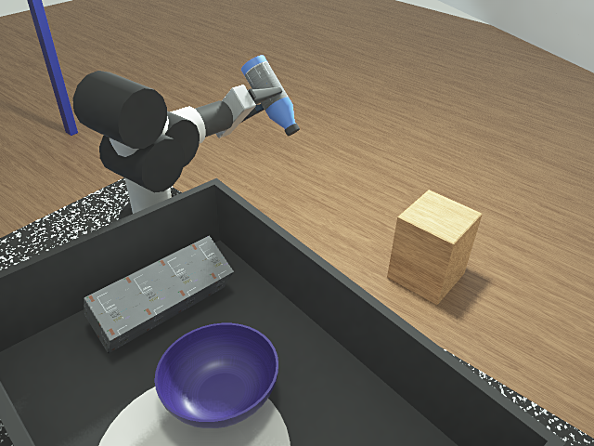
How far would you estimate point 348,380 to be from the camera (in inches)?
27.54

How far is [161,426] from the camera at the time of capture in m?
0.64

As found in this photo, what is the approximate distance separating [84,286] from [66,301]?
3.1cm

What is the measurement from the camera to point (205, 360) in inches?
27.07

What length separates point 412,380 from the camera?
2.121 ft

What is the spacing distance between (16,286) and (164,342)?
204 mm

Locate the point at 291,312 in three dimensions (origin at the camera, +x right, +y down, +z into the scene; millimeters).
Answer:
(-7, 135, 791)

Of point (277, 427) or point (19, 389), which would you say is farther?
point (19, 389)

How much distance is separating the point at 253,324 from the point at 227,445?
18.7 centimetres

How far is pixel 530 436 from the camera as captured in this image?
528 millimetres

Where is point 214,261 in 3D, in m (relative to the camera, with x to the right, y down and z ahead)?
(-0.120, 0.056, 0.773)

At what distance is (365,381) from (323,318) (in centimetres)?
10.6

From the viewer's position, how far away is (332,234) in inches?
92.92

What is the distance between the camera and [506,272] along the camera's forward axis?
7.173 feet

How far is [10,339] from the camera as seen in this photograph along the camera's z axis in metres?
0.73

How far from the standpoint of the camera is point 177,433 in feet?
2.08

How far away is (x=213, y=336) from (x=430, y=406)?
0.29 meters

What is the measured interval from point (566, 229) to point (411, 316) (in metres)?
0.98

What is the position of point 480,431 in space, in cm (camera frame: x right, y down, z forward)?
(20.7, 23.5, 58.6)
